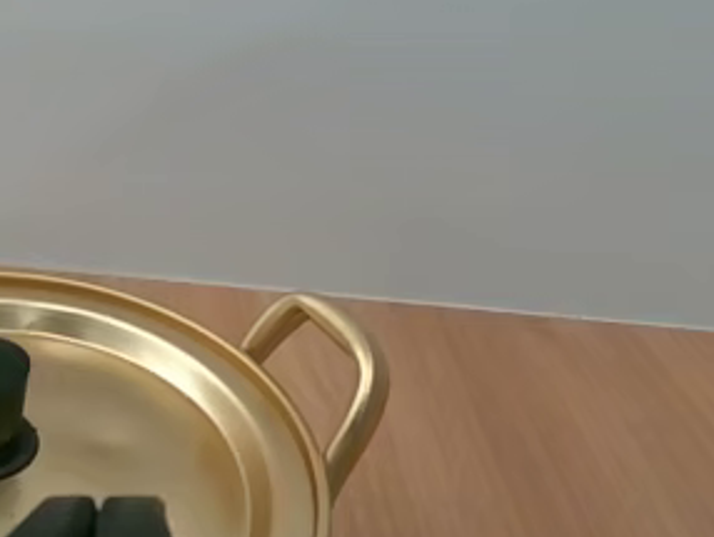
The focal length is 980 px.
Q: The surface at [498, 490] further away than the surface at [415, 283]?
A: no
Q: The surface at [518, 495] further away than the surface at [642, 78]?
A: no
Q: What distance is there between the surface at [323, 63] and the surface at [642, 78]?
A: 5.3 inches
